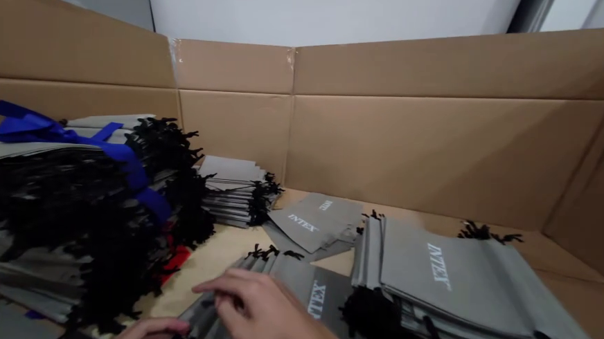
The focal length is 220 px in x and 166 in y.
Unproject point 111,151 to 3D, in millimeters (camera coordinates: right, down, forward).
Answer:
(-244, -30, 245)

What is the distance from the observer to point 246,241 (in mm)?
517

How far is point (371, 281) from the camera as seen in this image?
32.7 cm

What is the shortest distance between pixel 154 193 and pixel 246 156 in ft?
1.401

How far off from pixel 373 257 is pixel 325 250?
0.179 metres

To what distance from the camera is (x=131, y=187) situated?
287mm

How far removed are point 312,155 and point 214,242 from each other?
44.7cm

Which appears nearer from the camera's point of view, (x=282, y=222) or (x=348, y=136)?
(x=282, y=222)

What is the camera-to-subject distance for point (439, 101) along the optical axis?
60.7 cm

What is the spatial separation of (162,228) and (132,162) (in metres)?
0.182

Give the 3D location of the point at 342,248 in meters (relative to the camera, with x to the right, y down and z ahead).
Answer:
(0.086, 0.232, 0.535)

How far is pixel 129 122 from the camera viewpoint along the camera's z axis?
0.943ft

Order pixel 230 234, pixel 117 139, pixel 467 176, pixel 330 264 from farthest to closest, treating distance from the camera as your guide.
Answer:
pixel 467 176 → pixel 230 234 → pixel 330 264 → pixel 117 139

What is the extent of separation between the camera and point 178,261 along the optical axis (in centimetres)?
42.3

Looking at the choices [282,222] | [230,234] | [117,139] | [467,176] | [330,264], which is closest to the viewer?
[117,139]

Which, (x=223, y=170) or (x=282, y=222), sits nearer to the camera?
(x=282, y=222)

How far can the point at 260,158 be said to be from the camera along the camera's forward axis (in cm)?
75.9

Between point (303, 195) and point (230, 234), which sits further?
point (303, 195)

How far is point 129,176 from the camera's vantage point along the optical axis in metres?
0.277

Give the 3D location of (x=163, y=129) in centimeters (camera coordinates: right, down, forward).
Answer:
(-22.4, -8.6, 31.6)

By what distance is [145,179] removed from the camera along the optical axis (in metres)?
0.303

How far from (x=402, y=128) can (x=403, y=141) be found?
1.96 inches

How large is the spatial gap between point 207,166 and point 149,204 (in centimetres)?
36.6
